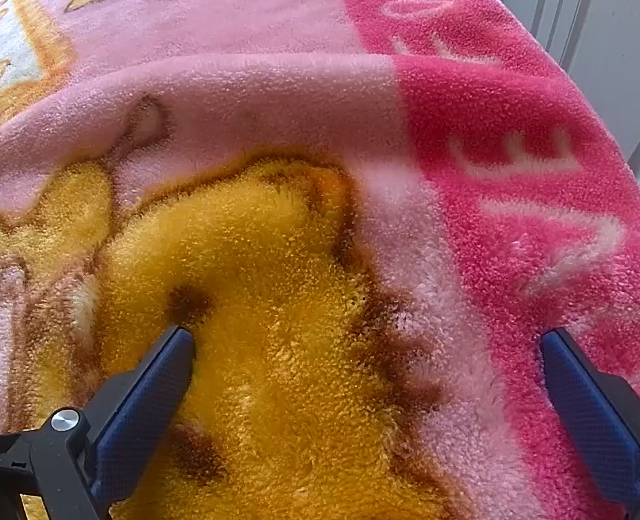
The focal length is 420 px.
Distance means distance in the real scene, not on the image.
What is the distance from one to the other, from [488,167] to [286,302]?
8.0 centimetres

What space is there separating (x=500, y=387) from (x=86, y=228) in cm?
14.3

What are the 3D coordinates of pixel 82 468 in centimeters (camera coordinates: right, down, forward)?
(-4.6, 4.1, 6.3)

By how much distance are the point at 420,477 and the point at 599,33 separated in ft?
1.80

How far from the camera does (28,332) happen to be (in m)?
0.12

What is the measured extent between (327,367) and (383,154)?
0.07 metres

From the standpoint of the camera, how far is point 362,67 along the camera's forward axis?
0.459ft

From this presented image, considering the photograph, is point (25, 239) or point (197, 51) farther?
point (197, 51)

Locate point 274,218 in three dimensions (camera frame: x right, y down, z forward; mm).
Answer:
(-14, -13, 127)

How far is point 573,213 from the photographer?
0.12 metres

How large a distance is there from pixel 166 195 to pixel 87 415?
0.08 meters

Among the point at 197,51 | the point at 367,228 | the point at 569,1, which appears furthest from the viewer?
the point at 569,1

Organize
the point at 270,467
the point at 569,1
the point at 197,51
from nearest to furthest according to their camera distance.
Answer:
the point at 270,467, the point at 197,51, the point at 569,1

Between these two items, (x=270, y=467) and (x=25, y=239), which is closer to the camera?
(x=270, y=467)

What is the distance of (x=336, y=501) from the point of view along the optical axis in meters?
0.09

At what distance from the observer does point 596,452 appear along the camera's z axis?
69mm

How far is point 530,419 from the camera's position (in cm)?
8.9

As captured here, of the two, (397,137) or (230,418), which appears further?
(397,137)

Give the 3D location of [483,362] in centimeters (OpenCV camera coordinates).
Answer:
(4.1, 2.7, 9.9)

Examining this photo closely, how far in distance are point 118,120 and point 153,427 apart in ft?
0.41

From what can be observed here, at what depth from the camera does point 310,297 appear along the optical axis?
11.4cm

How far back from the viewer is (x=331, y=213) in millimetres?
125

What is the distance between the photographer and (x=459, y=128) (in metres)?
0.14
